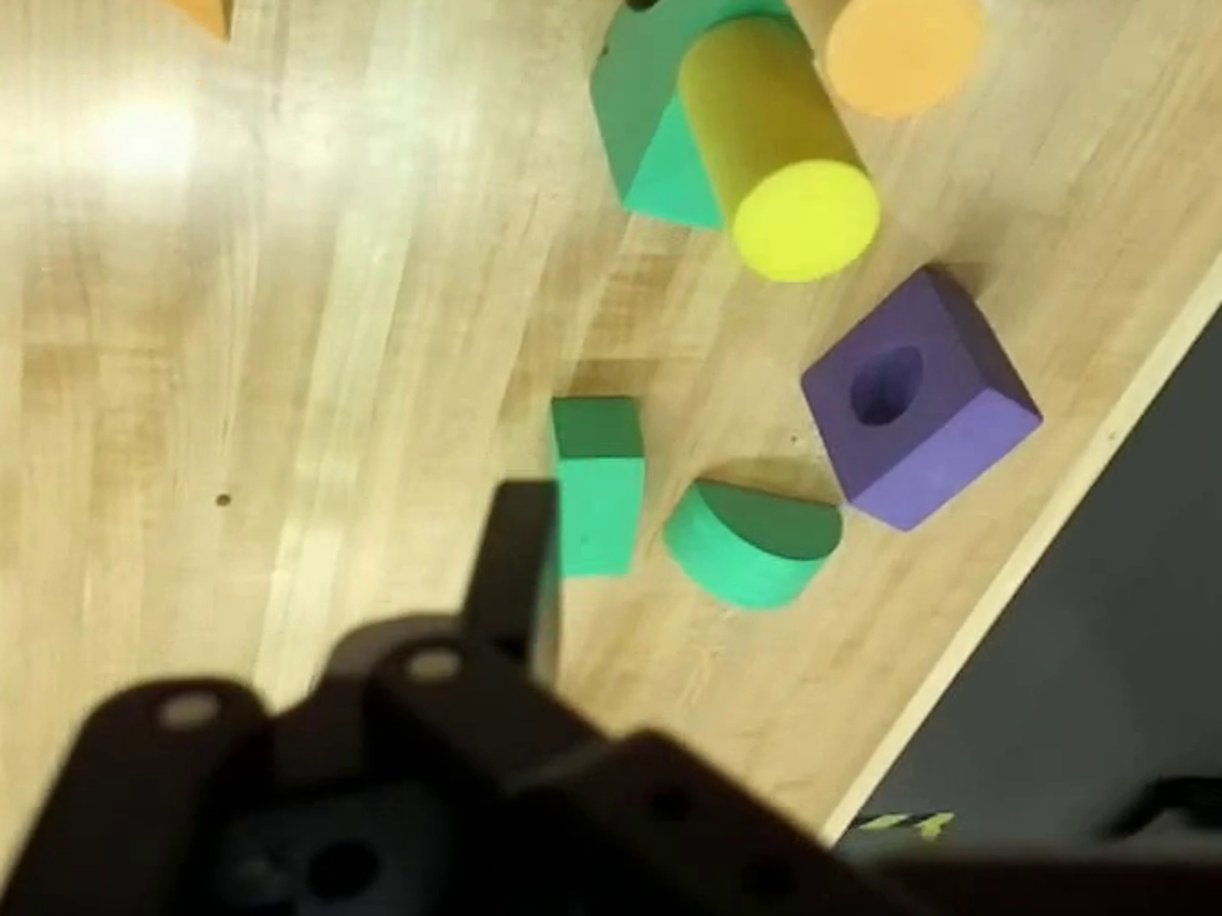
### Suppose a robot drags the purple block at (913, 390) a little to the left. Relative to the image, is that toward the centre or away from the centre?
Toward the centre.

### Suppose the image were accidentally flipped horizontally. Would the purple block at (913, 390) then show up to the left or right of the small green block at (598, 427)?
Left.

